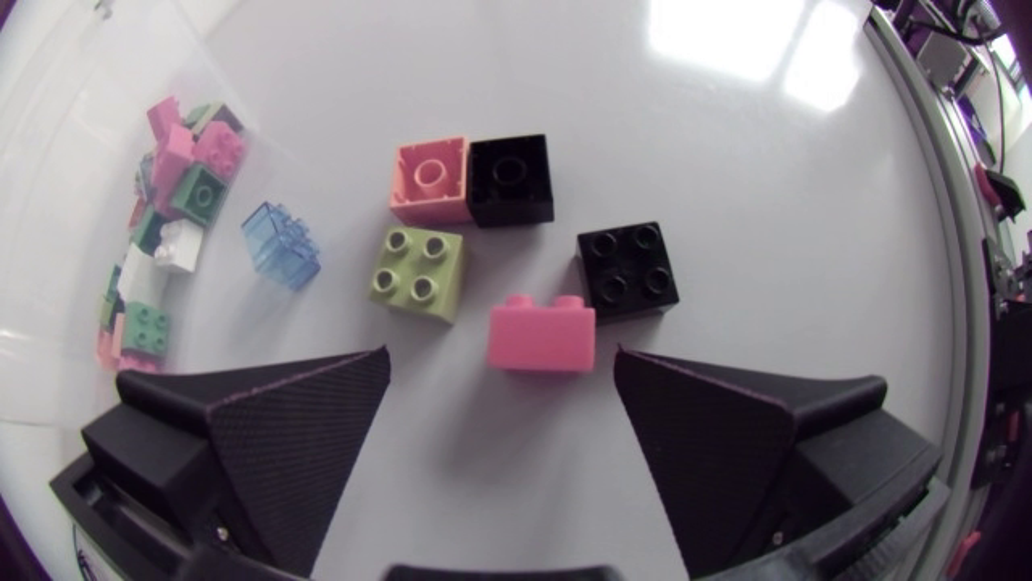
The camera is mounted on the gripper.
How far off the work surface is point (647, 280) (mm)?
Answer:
22 mm
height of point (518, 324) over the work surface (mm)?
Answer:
31 mm
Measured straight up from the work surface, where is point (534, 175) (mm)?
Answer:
20 mm
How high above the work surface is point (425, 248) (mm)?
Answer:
23 mm
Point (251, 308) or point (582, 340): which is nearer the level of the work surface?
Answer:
Point (251, 308)
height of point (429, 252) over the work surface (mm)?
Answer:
20 mm
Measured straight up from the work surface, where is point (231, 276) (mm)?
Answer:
0 mm
